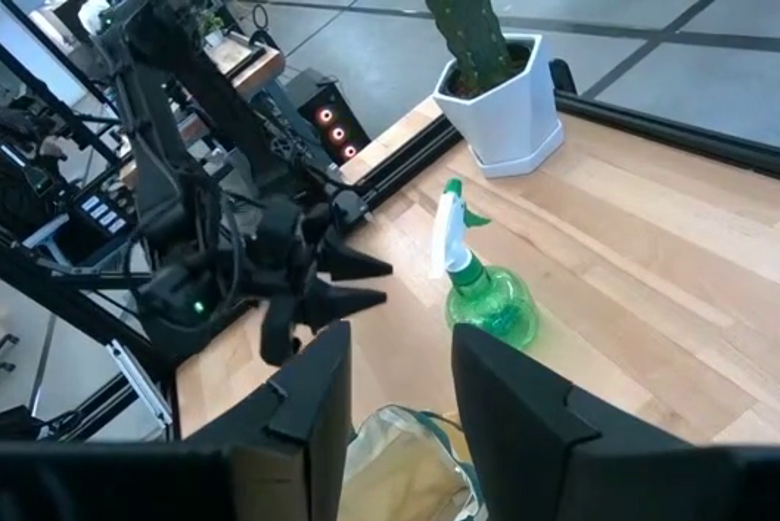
**Along the tool's pointing axis, how far past the tip is the green spray bottle? Report lengths in cm. Number only.**
32.1

**To grab the green spray bottle, do I steer left or right?**
right

